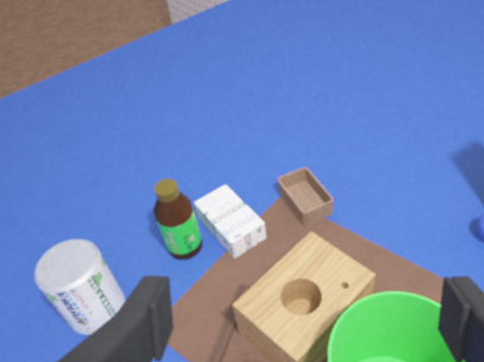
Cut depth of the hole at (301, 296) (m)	0.046
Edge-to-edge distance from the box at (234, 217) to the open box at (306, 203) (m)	0.058
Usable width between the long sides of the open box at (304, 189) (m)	0.048
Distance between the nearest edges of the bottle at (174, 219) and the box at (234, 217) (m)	0.016
